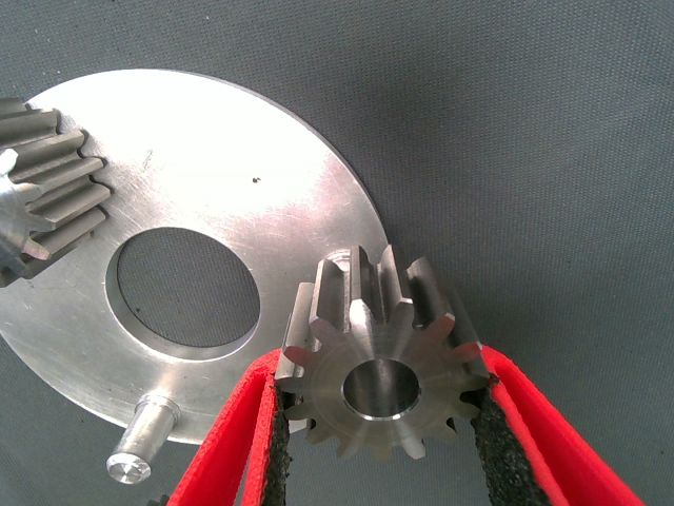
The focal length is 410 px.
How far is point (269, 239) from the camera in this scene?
12.0cm

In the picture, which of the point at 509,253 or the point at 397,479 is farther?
the point at 397,479

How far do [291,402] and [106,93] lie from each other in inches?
3.51

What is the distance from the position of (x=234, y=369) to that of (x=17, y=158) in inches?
3.53

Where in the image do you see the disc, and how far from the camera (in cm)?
[212,178], 11.2 cm

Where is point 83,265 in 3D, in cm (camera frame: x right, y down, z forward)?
(-7.9, 0.1, 12.4)

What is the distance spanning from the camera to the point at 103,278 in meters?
0.13

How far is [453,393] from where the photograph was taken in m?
0.08

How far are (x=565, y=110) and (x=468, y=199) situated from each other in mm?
34

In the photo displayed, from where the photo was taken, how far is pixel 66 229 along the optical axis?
100 mm

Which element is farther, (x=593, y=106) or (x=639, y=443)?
(x=639, y=443)

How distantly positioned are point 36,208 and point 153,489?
15.2 cm

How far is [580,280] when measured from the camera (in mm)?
132

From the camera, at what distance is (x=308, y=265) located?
0.408ft

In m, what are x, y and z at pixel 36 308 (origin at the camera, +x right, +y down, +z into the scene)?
(-0.100, 0.016, 0.132)

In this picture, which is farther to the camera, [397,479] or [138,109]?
[397,479]

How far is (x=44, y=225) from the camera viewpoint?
0.09 meters

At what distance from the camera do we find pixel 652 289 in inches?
5.22
